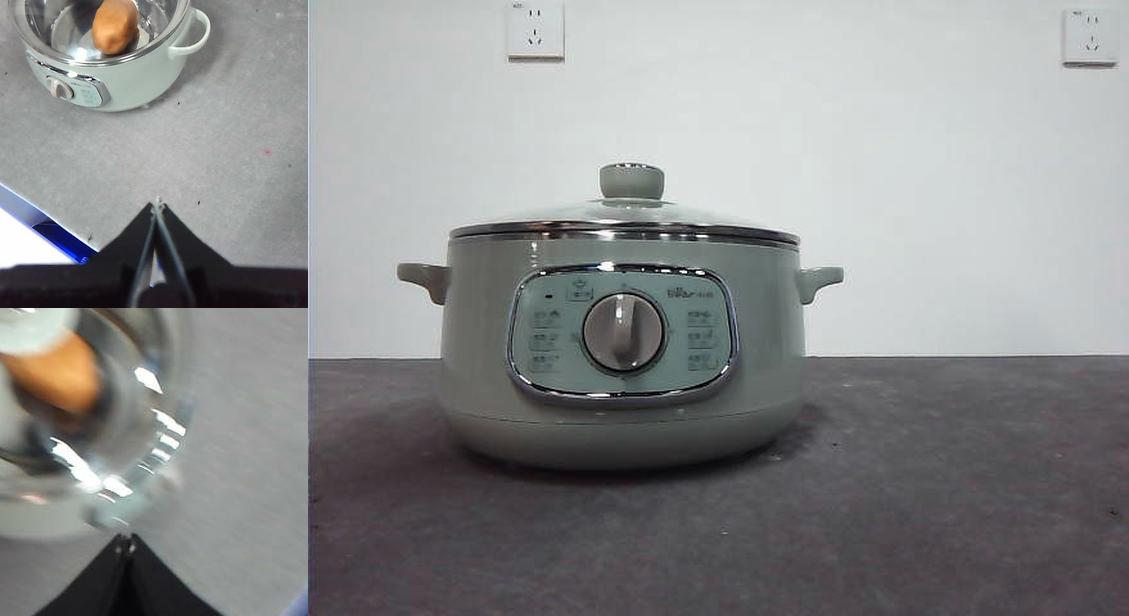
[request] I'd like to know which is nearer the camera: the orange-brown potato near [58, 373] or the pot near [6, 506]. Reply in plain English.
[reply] It's the pot.
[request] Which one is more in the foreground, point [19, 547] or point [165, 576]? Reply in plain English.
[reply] Closer: point [165, 576]
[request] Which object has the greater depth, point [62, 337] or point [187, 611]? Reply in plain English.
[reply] Point [62, 337] sits farther back.
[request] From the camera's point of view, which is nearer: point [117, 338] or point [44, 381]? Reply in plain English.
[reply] I'd say point [44, 381].
